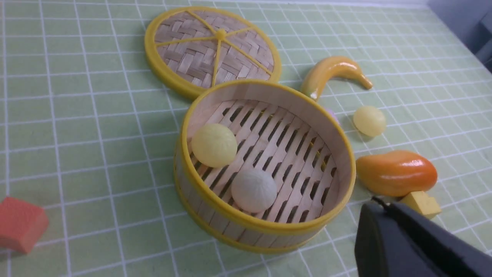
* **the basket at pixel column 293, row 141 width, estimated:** 20.8 cm.
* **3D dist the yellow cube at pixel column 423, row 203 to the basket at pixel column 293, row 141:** 19.5 cm.
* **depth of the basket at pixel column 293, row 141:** 49.0 cm.
